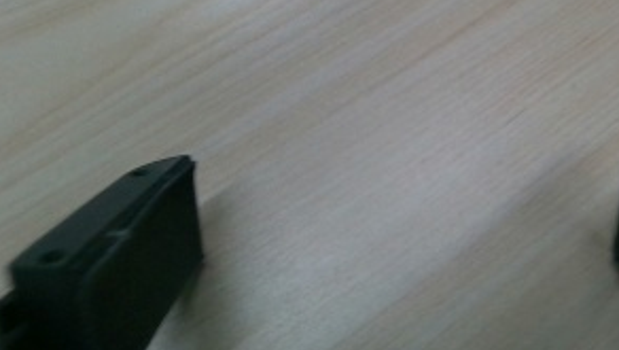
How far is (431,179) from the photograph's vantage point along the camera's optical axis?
10.7cm

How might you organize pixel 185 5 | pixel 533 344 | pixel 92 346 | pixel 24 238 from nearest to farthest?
pixel 92 346 < pixel 533 344 < pixel 24 238 < pixel 185 5

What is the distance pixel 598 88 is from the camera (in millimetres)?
111

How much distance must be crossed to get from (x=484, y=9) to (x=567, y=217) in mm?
63

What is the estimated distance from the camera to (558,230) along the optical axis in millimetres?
99

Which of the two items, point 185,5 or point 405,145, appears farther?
point 185,5

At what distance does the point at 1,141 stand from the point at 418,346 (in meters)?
0.111

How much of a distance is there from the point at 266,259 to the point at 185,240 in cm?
2.4

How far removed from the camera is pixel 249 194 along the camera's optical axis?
0.111 m

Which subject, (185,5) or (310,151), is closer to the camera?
(310,151)

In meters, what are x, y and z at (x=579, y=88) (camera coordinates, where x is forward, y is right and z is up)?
(0.112, 0.071, 0.023)

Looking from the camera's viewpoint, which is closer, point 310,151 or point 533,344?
point 533,344

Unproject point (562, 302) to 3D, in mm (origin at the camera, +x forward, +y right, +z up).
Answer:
(94, 54, -27)

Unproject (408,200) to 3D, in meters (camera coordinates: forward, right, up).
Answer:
(0.106, 0.023, -0.006)

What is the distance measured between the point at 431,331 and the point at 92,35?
4.63 inches

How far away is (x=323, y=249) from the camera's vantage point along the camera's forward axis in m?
0.104

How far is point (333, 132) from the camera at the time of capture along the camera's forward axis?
11.5 centimetres

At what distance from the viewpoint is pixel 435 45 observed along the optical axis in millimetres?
121

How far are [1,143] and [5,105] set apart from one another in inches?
0.44

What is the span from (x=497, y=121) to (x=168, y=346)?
9.0 centimetres

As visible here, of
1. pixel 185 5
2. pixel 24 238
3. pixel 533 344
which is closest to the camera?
pixel 533 344

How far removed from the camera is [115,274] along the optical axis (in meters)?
0.066

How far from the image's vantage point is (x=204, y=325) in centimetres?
10.1
